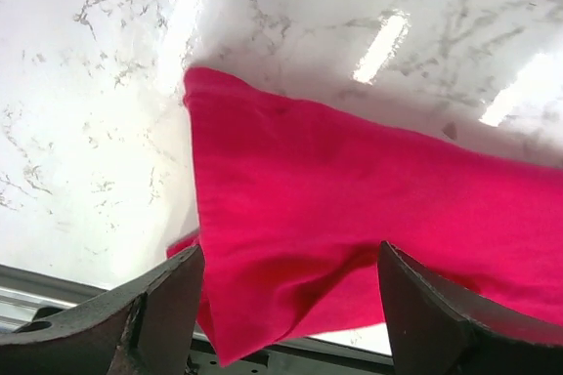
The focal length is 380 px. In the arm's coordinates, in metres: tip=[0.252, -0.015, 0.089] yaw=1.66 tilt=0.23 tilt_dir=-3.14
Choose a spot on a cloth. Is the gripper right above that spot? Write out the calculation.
Cloth: pixel (366, 216)
Where the gripper would land: (287, 176)
Gap right in the picture: about 0.045 m
Gap up in the picture: about -0.033 m
Picture right, in the arm's axes = (cos(yaw), sin(yaw)) = (cos(1.66), sin(1.66)) = (-0.089, 0.996)
Picture up, in the arm's axes = (-sin(yaw), cos(yaw)) = (-0.996, -0.089)
Move = gap right * picture right + gap up * picture up = 0.045 * (-0.089, 0.996) + (-0.033) * (-0.996, -0.089) = (0.029, 0.048) m
Target = tip + move = (0.252, -0.015) + (0.029, 0.048) = (0.281, 0.033) m
Distance to move = sqrt(0.029^2 + 0.048^2) = 0.056 m
Lined up (within 0.02 m)? 0.056 >= 0.02, so no
